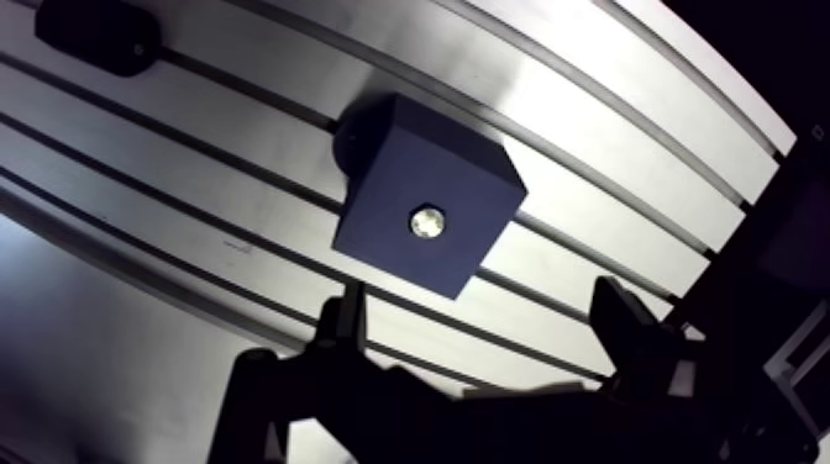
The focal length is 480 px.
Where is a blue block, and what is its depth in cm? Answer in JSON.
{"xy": [419, 162], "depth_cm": 22.0}
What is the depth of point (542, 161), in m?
0.290
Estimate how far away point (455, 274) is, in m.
0.250
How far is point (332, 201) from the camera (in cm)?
31.7
